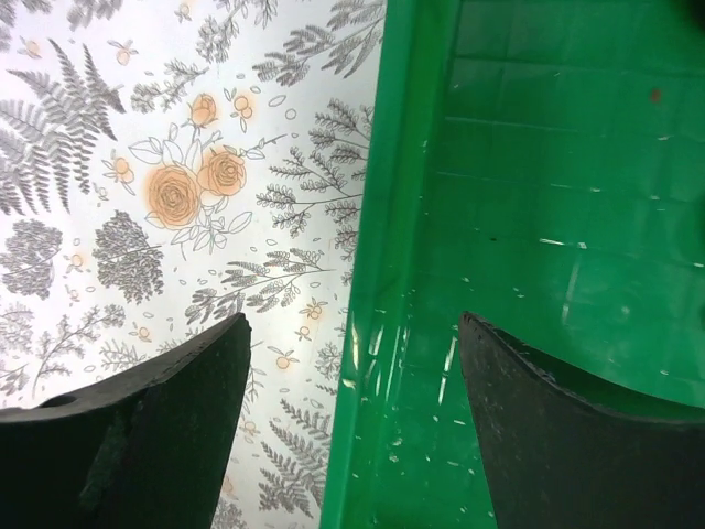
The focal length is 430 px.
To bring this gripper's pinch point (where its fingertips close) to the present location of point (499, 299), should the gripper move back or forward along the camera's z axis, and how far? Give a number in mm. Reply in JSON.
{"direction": "forward", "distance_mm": 79}

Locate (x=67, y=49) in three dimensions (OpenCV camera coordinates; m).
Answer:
(-0.188, -0.143, 0.277)

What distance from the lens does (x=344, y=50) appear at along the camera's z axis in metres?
0.229

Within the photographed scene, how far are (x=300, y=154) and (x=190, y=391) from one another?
17.8 centimetres

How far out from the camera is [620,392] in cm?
8.0

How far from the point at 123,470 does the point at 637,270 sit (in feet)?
0.734

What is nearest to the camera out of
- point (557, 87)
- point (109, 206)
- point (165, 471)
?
point (165, 471)

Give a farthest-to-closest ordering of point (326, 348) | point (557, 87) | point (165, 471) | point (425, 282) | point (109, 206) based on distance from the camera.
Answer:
point (109, 206), point (326, 348), point (425, 282), point (557, 87), point (165, 471)

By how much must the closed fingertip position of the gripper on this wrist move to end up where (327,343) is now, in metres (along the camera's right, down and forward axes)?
(-0.016, 0.026, 0.113)

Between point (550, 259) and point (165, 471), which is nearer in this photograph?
point (165, 471)

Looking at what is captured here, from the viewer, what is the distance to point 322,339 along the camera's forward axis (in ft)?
0.864

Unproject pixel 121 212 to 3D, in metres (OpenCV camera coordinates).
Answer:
(-0.159, -0.038, 0.289)

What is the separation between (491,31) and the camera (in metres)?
0.207

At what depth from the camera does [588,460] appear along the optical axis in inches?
2.56

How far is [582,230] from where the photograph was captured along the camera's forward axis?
0.211m

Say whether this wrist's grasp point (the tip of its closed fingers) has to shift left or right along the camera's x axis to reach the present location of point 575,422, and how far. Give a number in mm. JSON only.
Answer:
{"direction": "right", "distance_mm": 37}

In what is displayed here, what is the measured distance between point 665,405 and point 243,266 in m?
0.234

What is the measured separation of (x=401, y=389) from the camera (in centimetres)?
25.3

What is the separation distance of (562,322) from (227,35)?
243 millimetres

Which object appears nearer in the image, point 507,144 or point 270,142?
point 507,144

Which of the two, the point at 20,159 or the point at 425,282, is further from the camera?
the point at 20,159

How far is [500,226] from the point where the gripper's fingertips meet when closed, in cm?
11.2

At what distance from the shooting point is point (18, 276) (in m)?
0.327

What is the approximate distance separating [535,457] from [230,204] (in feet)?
0.741

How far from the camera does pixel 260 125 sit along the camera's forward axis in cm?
25.0

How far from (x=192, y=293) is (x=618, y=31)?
0.275 metres

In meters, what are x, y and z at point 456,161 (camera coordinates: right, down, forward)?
(0.051, -0.055, 0.222)
